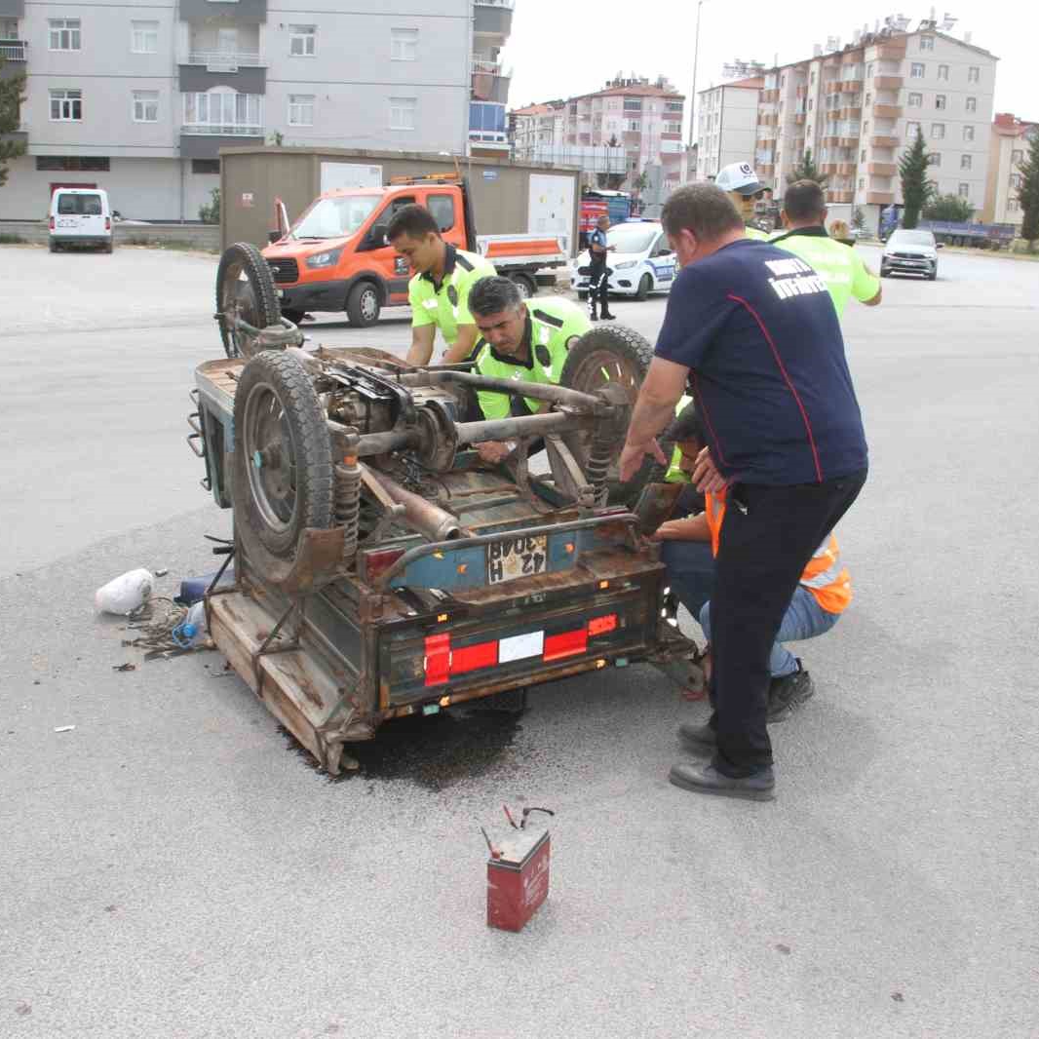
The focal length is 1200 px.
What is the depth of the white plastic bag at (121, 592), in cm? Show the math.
Opposite edges: (96, 609), (156, 578)
True size ≈ 32.0 cm
Size in pixels = √((156 − 96)² + (609 − 578)²) = 68 px
Depth = focal length × true size / size in pixels = 1200 × 32.0 / 68 = 564.7 cm
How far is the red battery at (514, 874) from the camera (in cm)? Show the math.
Opposite edges: (519, 832), (518, 932)
True size ≈ 26.8 cm
Size in pixels = √((519 − 518)² + (932 − 832)²) = 100 px
Depth = focal length × true size / size in pixels = 1200 × 26.8 / 100 = 321.6 cm
